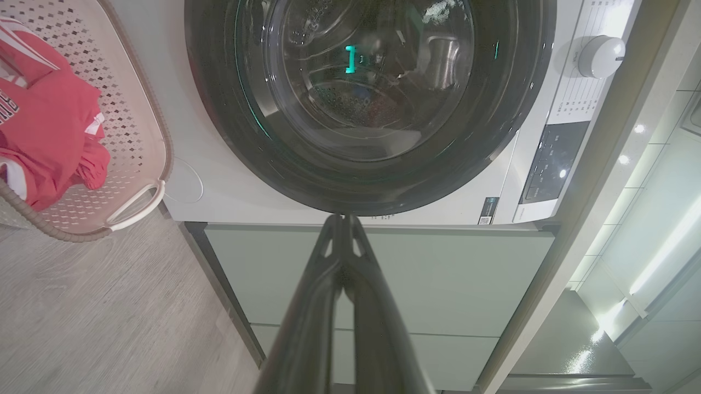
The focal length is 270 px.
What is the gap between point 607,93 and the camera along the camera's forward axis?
42.7cm

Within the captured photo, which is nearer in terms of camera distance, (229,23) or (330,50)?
(229,23)

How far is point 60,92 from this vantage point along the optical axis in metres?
0.331

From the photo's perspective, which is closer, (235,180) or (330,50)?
(330,50)

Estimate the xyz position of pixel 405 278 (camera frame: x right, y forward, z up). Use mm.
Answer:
(141, 689, -179)

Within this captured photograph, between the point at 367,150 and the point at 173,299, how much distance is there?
619 mm

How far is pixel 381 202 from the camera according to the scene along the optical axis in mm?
497

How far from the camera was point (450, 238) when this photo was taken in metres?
0.597

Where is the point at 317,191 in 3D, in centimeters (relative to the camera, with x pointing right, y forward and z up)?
(-6.0, 49.1, 3.2)

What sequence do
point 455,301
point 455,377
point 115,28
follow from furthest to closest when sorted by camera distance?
1. point 455,377
2. point 455,301
3. point 115,28

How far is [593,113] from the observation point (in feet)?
1.401

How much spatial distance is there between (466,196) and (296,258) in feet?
1.395

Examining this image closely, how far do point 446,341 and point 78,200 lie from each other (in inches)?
37.67

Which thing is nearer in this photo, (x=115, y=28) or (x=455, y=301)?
(x=115, y=28)

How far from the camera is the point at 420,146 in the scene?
17.69 inches

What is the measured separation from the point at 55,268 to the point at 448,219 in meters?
0.700

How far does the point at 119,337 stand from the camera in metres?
0.518

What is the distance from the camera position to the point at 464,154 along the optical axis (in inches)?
16.95

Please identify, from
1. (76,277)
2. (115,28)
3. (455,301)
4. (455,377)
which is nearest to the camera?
(115,28)

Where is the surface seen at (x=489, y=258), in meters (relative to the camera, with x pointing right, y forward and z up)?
(0.322, 0.618, -0.115)

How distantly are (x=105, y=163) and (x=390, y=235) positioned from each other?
1.752 ft

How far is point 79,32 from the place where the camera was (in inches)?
13.80

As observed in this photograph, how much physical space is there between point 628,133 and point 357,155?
1.500ft
